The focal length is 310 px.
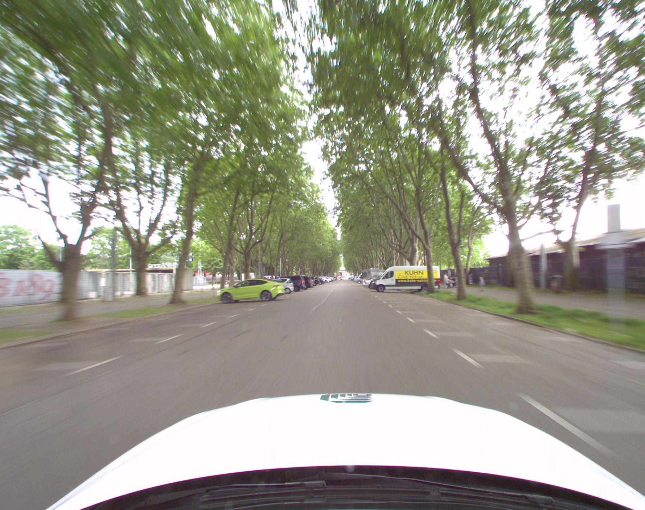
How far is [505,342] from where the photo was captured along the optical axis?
281 inches

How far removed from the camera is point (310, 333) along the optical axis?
8370mm

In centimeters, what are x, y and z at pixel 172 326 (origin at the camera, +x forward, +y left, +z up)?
(1136, 527, -251)

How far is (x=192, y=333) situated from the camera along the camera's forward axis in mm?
9469

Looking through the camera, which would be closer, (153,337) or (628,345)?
(628,345)

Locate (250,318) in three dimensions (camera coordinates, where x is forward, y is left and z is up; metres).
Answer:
(12.26, 2.74, -2.46)

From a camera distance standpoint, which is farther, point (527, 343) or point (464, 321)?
point (464, 321)

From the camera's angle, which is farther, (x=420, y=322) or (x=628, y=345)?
(x=420, y=322)

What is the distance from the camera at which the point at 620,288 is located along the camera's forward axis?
55.2 feet

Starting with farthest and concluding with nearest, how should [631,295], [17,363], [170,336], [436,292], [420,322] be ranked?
1. [436,292]
2. [631,295]
3. [420,322]
4. [170,336]
5. [17,363]

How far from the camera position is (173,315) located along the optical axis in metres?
15.6

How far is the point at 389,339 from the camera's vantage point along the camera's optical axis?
738 cm

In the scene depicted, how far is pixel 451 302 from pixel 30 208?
2579cm

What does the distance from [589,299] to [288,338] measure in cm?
1548

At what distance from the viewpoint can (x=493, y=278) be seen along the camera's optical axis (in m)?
31.9

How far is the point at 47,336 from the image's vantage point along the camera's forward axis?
10.3 m

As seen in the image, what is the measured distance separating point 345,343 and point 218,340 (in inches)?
134

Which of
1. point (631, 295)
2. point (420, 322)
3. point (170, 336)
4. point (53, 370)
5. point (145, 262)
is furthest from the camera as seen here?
point (145, 262)

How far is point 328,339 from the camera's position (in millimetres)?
7553

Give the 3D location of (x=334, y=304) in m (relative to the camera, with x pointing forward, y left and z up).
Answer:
(16.62, -0.68, -2.62)

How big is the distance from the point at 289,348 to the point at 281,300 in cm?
1489

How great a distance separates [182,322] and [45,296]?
71.2 ft

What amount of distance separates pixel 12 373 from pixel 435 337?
8429 mm
